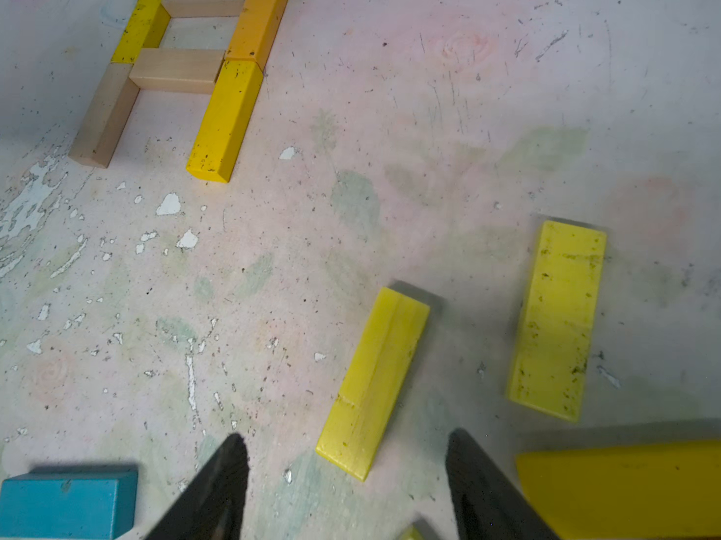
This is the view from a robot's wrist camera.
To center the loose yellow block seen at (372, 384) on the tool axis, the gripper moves 17 millimetres to the right and 48 millimetres down.
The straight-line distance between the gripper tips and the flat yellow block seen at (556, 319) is 130 millimetres.
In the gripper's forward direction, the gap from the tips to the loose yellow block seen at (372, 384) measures 67 millimetres.
